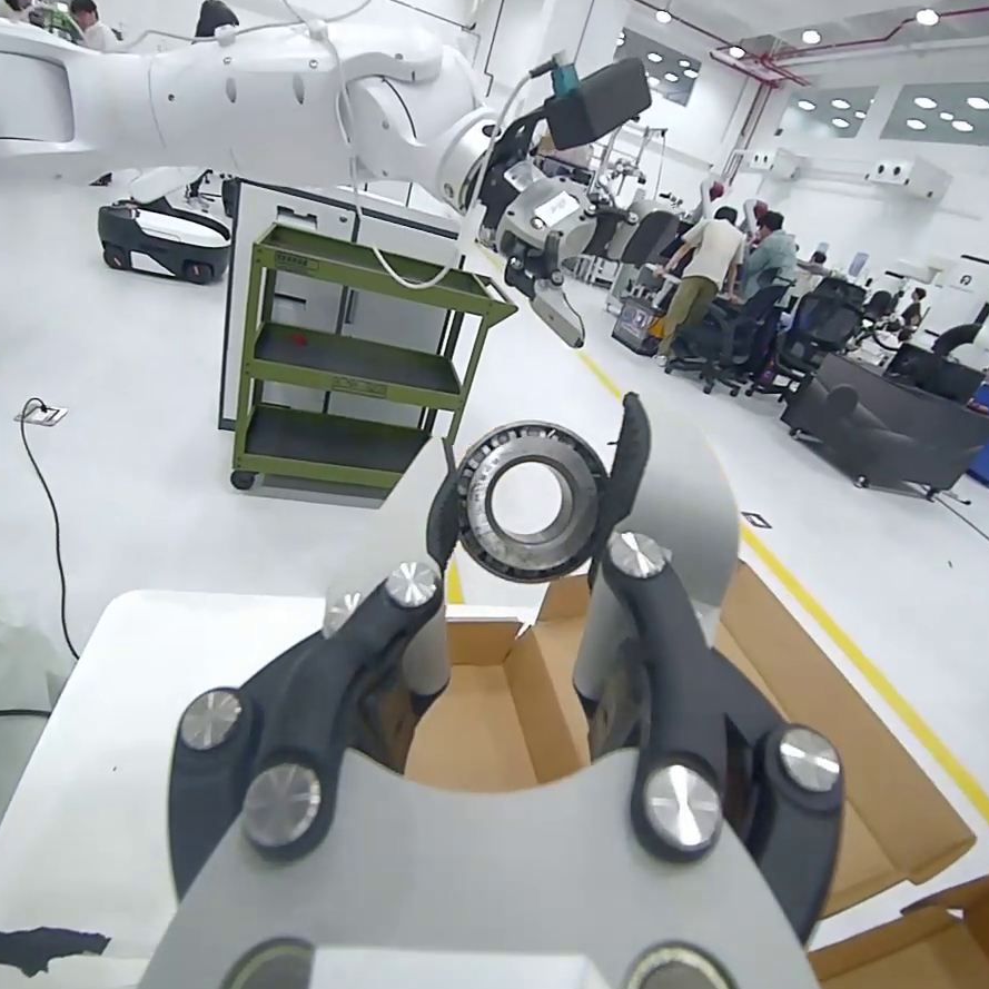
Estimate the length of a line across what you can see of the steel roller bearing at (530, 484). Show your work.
Actual span ≈ 3.5 cm
Edge pixels: (513, 580), (542, 423)
Apparent span = √((542 - 513)² + (580 - 423)²) = 160 px
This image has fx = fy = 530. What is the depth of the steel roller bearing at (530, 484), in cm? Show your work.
Distance = focal length · actual span / apparent span = 530 · 3.5 / 160 = 11.6 cm
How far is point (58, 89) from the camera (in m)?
0.35
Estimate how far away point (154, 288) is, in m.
2.60
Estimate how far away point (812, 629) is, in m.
1.68
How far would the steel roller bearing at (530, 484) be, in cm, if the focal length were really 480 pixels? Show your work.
Distance = focal length · actual span / apparent span = 480 · 3.5 / 160 = 10.5 cm
